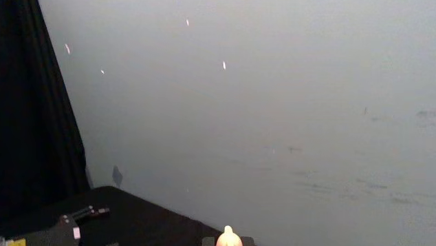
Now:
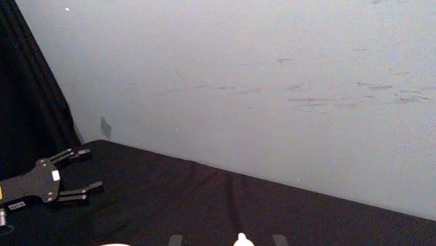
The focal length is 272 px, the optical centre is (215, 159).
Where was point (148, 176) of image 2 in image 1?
[155, 232]
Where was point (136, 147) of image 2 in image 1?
[144, 198]
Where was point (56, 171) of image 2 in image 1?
[77, 229]
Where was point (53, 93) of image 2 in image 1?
[73, 137]
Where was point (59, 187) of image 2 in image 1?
[78, 245]
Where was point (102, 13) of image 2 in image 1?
[134, 80]
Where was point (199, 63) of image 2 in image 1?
[217, 137]
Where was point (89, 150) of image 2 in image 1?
[108, 209]
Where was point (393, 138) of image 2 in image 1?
[389, 232]
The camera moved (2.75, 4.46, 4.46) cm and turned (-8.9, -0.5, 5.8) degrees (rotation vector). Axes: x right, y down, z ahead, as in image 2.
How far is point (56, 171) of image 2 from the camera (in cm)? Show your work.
In image 1: (77, 229)
Lens distortion: small
With the camera's turn undone = (77, 229) rotated by (8.9, 0.5, -5.8) degrees = (90, 198)
Shift in x = 90 - 56 = 34 px
Pixels from centre = 90 - 215 = -125 px
Depth = (focal length · move right - pixels from centre · move ahead) / shift = (272 · 2.75 - (-125) · 4.46) / 34 = (748 - (-557.5)) / 34 = 1305.5 / 34 = 38.4 cm
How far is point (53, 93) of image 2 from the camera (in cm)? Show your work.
In image 1: (73, 137)
Lens distortion: small
With the camera's turn undone = (73, 137) rotated by (8.9, 0.5, -5.8) degrees = (69, 109)
Shift in x = 69 - 53 = 16 px
Pixels from centre = 69 - 215 = -146 px
Depth = (focal length · move right - pixels from centre · move ahead) / shift = (272 · 2.75 - (-146) · 4.46) / 16 = (748 - (-651.16)) / 16 = 1399.16 / 16 = 87.4 cm
